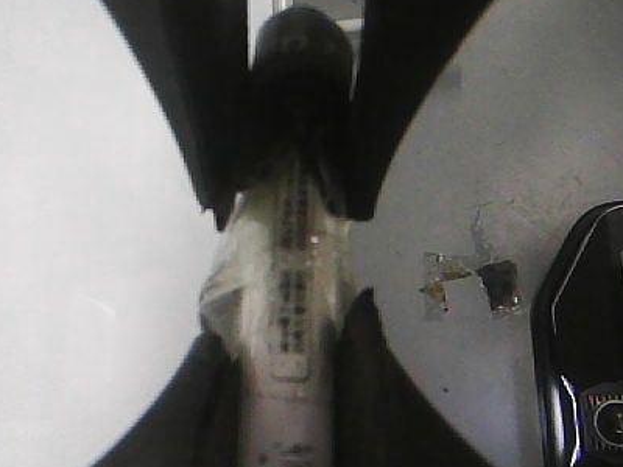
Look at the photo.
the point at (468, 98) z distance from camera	115 cm
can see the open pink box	No
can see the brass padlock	No
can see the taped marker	Yes
